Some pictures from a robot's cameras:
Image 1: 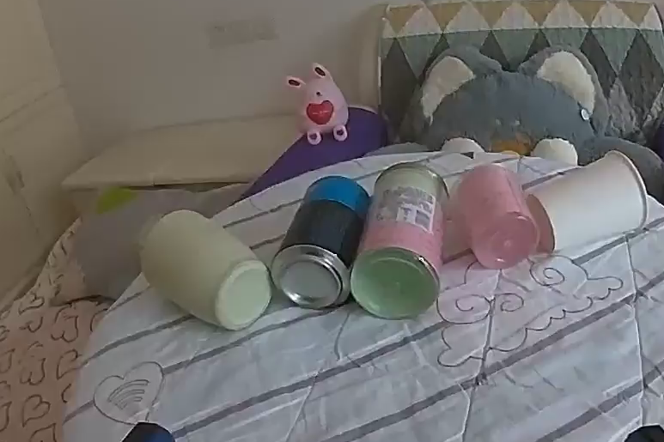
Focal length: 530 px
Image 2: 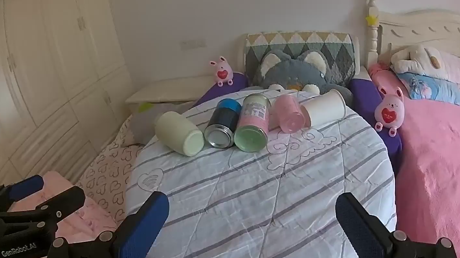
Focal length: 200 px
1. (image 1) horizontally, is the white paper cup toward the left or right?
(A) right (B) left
A
